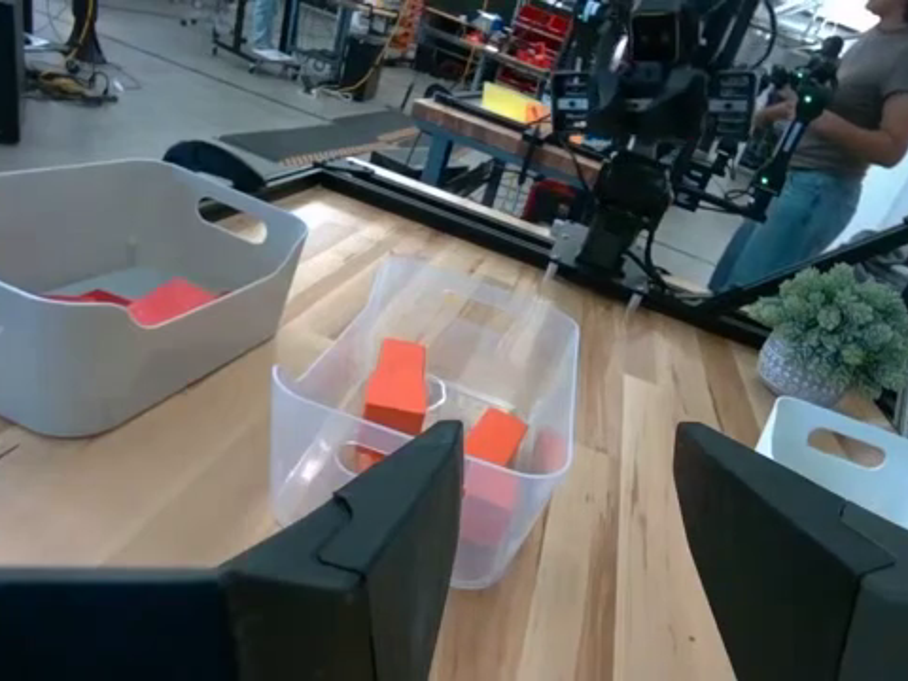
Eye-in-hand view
Q1. What's the remaining forward stroke to the block at (x=176, y=296)?
A1. 10 in.

Q2. Compared with the jaws, is the block at (x=176, y=296) on the left or the right?
A2. Easy: left.

